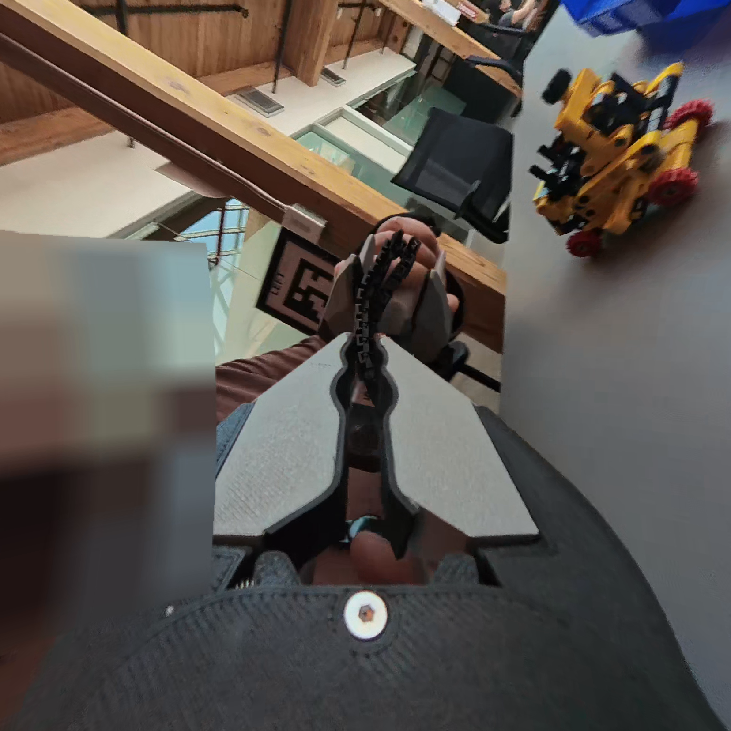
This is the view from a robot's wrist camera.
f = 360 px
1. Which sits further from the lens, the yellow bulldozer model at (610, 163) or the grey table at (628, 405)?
The yellow bulldozer model.
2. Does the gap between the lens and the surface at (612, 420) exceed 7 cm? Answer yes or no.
Yes.
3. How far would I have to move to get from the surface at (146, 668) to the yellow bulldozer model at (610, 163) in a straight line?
23.8 cm.
